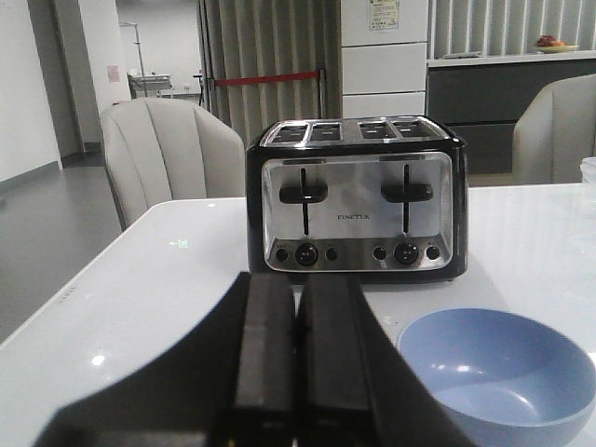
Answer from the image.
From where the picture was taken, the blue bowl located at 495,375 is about 14.8 in away.
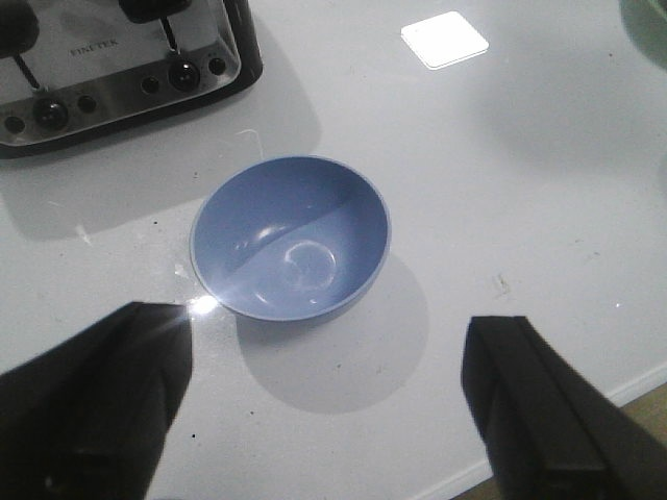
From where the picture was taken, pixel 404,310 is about 14.2 in away.
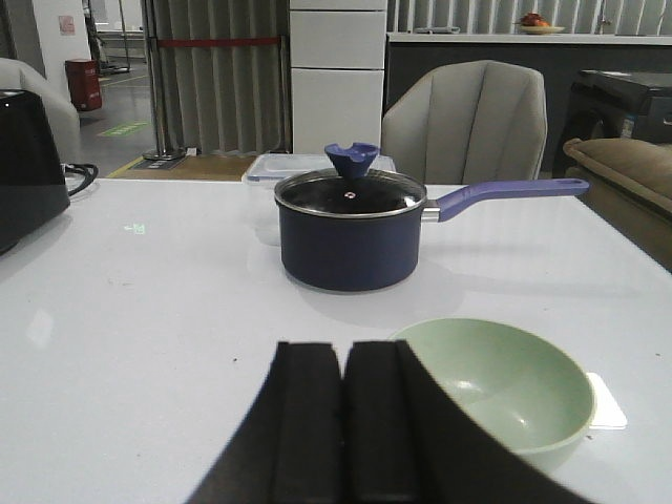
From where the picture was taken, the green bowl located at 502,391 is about 15.2 in away.
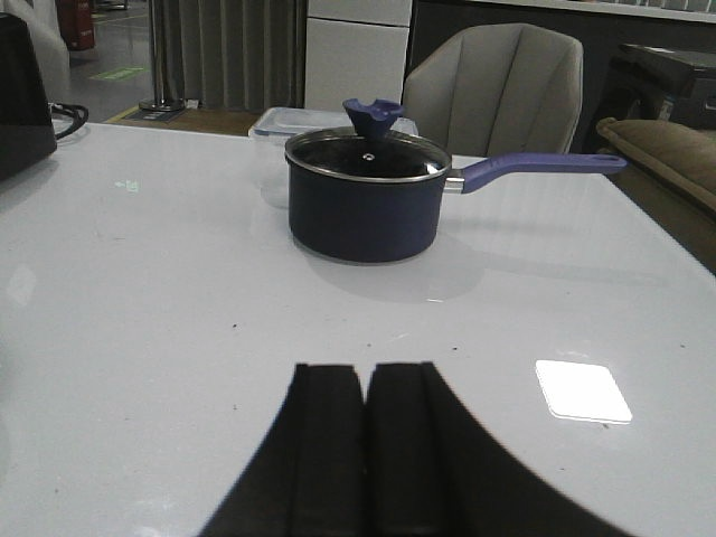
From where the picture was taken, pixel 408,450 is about 3.4 in away.
